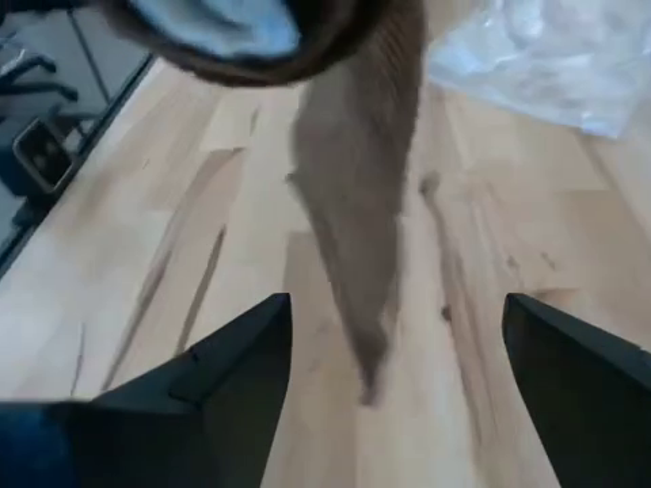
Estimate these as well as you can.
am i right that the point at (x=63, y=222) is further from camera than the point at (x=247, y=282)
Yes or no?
yes
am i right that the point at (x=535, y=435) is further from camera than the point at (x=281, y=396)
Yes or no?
yes
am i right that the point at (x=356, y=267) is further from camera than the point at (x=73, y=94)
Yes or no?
no
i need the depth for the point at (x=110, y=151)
approximately 15 inches
